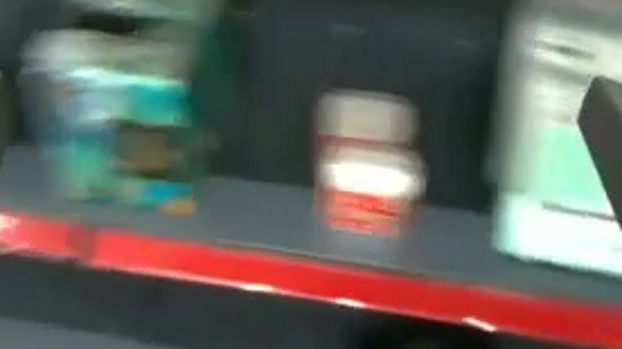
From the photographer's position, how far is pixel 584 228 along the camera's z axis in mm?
759

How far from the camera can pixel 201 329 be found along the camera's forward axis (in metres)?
1.05

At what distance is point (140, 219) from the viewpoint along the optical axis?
748mm

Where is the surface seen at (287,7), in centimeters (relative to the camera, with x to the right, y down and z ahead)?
(-2.8, -19.0, 83.3)

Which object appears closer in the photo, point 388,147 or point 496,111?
point 388,147

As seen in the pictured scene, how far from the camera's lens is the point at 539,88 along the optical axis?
2.538 ft

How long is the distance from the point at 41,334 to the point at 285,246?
1.504 ft

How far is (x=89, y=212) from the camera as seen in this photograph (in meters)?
0.75

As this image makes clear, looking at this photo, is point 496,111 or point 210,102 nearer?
point 210,102

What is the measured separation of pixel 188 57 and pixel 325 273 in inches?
10.00

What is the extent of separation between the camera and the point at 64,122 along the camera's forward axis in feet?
2.21

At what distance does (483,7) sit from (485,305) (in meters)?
0.32

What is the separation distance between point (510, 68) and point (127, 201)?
45.7cm

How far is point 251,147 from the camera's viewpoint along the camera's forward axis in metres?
0.83

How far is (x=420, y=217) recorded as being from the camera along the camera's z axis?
79.6cm

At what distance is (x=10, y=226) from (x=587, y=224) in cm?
58.1

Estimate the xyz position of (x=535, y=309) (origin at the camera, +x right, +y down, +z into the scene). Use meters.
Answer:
(0.215, 0.130, 0.744)

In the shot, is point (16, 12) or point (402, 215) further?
point (16, 12)

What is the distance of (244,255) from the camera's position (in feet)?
2.42

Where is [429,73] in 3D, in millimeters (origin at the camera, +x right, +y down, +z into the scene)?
(137, -119, 877)

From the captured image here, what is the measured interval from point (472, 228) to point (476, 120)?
0.16 metres
